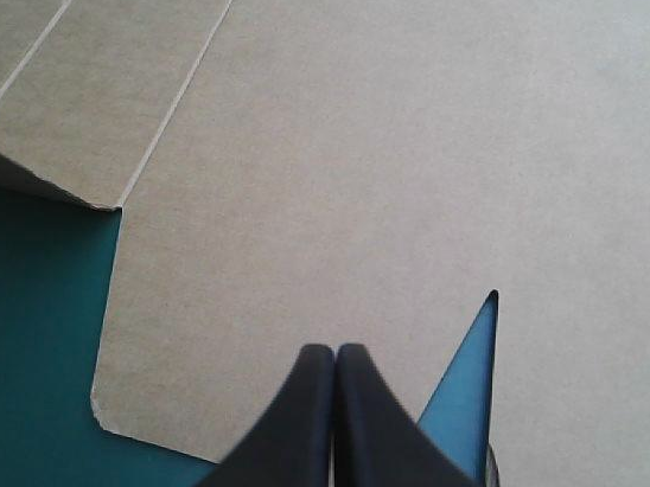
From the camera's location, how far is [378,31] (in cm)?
32.3

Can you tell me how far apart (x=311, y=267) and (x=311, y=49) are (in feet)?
0.415

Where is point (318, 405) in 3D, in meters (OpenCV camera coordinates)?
(-0.001, 0.026, 0.093)

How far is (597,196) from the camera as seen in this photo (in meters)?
0.278

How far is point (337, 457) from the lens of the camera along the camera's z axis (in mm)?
100

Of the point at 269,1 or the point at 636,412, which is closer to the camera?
the point at 636,412

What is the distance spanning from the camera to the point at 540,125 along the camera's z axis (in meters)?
0.299

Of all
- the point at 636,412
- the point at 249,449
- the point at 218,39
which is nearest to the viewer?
the point at 249,449

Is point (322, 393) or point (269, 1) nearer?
point (322, 393)

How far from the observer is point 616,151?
0.290 metres

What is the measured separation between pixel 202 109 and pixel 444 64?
135mm

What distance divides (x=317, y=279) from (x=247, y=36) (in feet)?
0.482

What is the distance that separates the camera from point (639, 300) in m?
0.250

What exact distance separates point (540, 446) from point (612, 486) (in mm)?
28

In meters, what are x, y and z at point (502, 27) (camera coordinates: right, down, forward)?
(0.101, -0.124, 0.334)

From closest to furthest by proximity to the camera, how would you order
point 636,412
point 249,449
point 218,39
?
point 249,449
point 636,412
point 218,39

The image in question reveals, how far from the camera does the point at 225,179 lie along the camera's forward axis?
0.923 feet

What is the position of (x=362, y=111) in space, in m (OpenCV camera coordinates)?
(0.019, -0.066, 0.293)

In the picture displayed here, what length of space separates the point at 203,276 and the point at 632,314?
18.2 cm

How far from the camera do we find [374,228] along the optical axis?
26.8cm

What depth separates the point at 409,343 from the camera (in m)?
0.243

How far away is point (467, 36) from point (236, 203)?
0.546 feet
